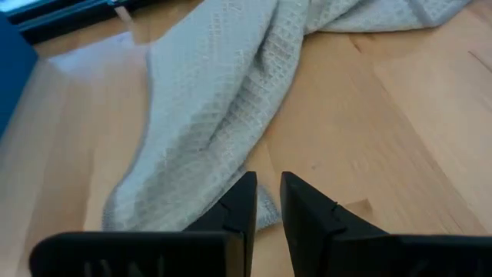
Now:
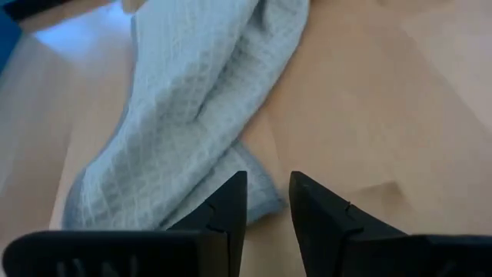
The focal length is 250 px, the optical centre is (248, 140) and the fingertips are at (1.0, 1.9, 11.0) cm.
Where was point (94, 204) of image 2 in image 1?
[127, 219]
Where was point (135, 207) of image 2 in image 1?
[162, 221]
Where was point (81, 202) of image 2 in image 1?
[115, 217]
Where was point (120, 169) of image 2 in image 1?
[149, 190]
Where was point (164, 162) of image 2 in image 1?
[183, 184]
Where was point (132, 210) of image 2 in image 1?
[159, 223]
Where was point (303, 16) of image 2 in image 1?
[295, 60]
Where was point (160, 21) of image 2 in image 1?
[171, 60]
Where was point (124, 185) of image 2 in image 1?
[152, 202]
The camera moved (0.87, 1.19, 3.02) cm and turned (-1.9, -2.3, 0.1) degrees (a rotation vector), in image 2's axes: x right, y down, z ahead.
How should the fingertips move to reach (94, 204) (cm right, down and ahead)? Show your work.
Match in image 1: (127, 219)
Lens distortion: small
Corrected for the turn = (127, 219) rotated by (1.9, 2.3, -0.1) degrees = (140, 209)
Parallax in x = 140 - 94 = 46 px
Pixels from centre = 140 - 248 = -108 px
Depth = (focal length * move right - pixels from centre * move ahead) / parallax = (250 * 0.87 - (-108) * 3.02) / 46 = (217.5 - (-326.16)) / 46 = 543.66 / 46 = 11.8 cm
Right of the camera = (x - centre x) * depth / focal length = (94 - 248) * 11.8 / 250 = -7.3 cm
Down from the camera = (y - centre y) * depth / focal length = (204 - 140) * 11.8 / 250 = 3.0 cm
Offset = (right, down, depth) - fingertips = (-7.3, 3.0, 11.8) - (1.0, 1.9, 11.0) = (-8.3, 1.1, 0.8) cm
Between the fingers? no
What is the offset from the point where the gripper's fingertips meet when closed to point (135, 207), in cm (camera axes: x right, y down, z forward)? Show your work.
Match in image 1: (162, 221)
Lens distortion: small
Corrected for the turn = (162, 221) rotated by (1.9, 2.3, -0.1) degrees = (174, 211)
Parallax in x = 174 - 135 = 39 px
Pixels from centre = 174 - 248 = -74 px
Depth = (focal length * move right - pixels from centre * move ahead) / parallax = (250 * 0.87 - (-74) * 3.02) / 39 = (217.5 - (-223.48)) / 39 = 440.98 / 39 = 11.3 cm
Right of the camera = (x - centre x) * depth / focal length = (135 - 248) * 11.3 / 250 = -5.1 cm
Down from the camera = (y - centre y) * depth / focal length = (207 - 140) * 11.3 / 250 = 3.0 cm
Offset = (right, down, depth) - fingertips = (-5.1, 3.0, 11.3) - (1.0, 1.9, 11.0) = (-6.1, 1.1, 0.3) cm
Between the fingers? no
